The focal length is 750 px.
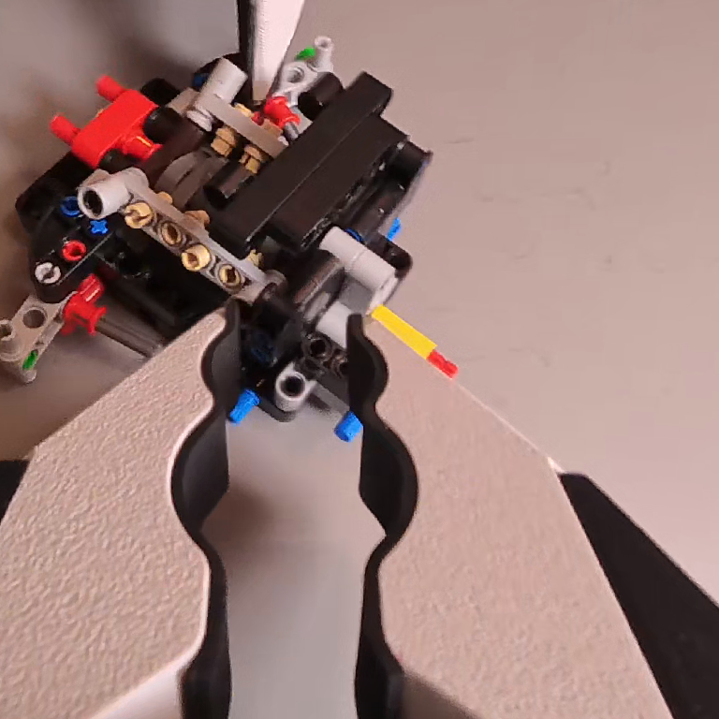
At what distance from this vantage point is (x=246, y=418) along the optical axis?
0.184 m

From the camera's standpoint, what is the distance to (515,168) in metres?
0.229

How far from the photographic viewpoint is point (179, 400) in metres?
0.105

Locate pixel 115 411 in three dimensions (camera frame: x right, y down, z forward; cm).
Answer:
(-3.4, 0.7, 10.1)

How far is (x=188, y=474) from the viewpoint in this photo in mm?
95

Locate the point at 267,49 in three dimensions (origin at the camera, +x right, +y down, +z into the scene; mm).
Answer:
(-22, -72, 177)

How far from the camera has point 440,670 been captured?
0.069 metres

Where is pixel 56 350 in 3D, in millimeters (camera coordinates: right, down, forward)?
(-76, -2, 182)

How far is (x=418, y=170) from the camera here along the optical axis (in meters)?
0.173

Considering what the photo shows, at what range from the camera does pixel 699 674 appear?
2.81 inches

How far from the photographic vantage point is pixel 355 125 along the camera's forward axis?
166 mm

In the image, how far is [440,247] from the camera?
0.700ft
